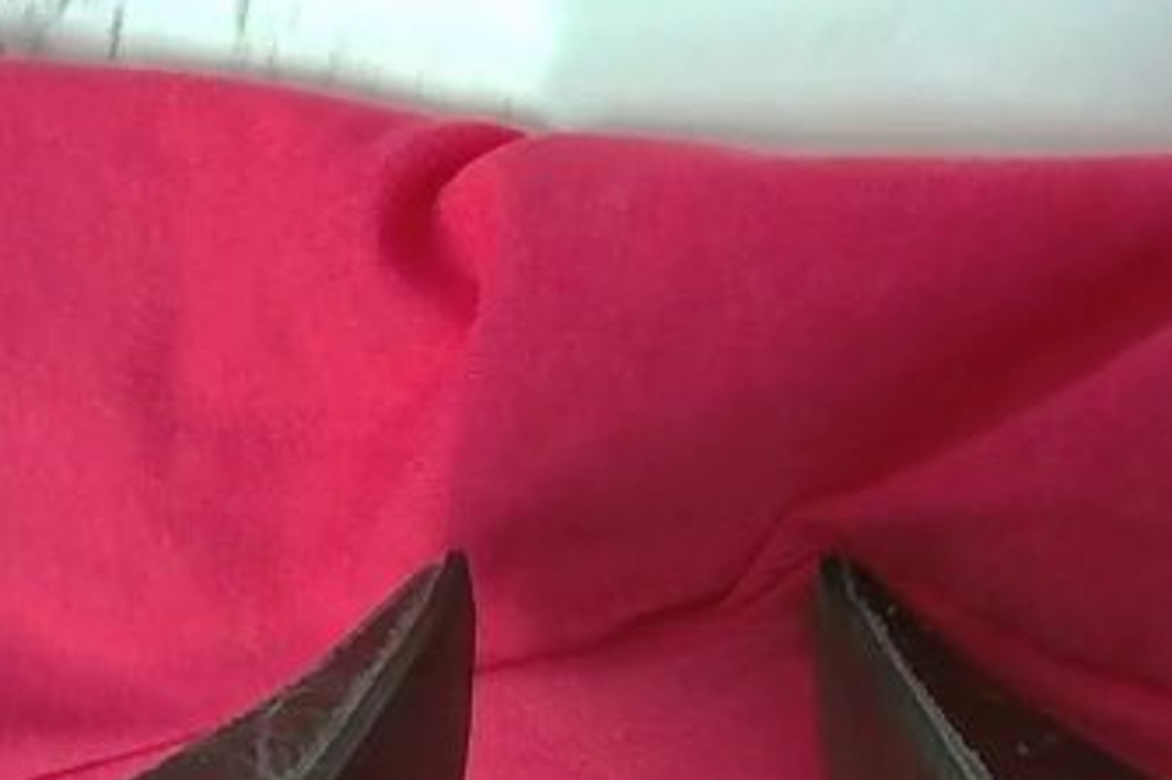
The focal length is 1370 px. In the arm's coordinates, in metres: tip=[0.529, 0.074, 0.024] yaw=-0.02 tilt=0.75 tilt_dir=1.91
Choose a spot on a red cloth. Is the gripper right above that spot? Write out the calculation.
Red cloth: pixel (1, 407)
Going straight down, the gripper lands at: (642, 598)
Gap right in the picture: about -0.083 m
Gap up in the picture: about 0.017 m
Picture right, in the arm's axes = (cos(yaw), sin(yaw)) = (cos(-0.02), sin(-0.02)) = (1.000, -0.020)
Picture up, in the arm's axes = (-sin(yaw), cos(yaw)) = (0.020, 1.000)
Move = gap right * picture right + gap up * picture up = -0.083 * (1.000, -0.020) + 0.017 * (0.020, 1.000) = (-0.083, 0.019) m
Target = tip + move = (0.529, 0.074) + (-0.083, 0.019) = (0.446, 0.093) m
Length of the move = sqrt((-0.083)^2 + 0.019^2) = 0.085 m
Lined up (within 0.02 m)? 0.085 >= 0.02, so no
